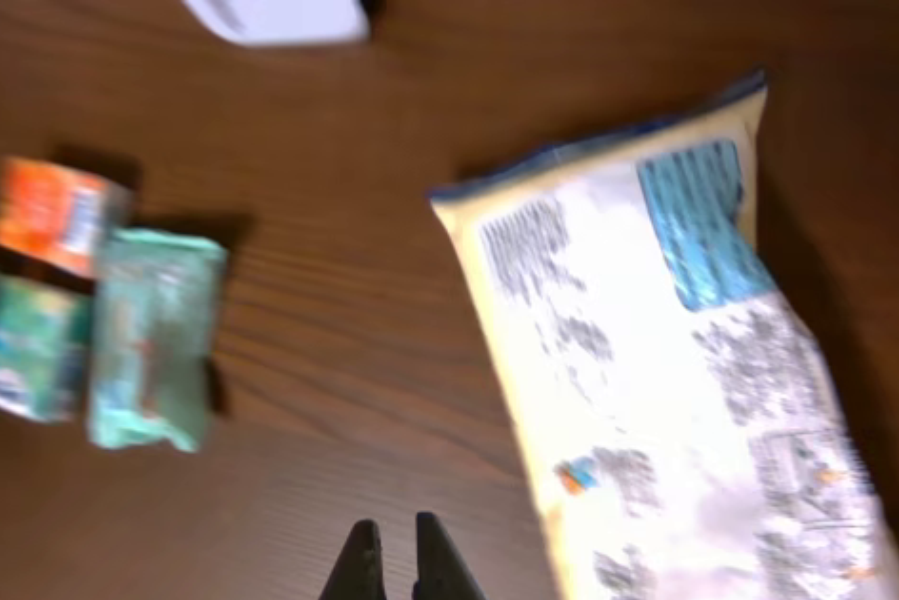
**With pixel columns counted from the left edge, is the snack bag at column 63, row 208's column minus the centre column positive or negative?**
Negative

**Which way must the camera pan, right or left, for the snack bag at column 63, row 208 to arrive at the middle of the frame?**
Left

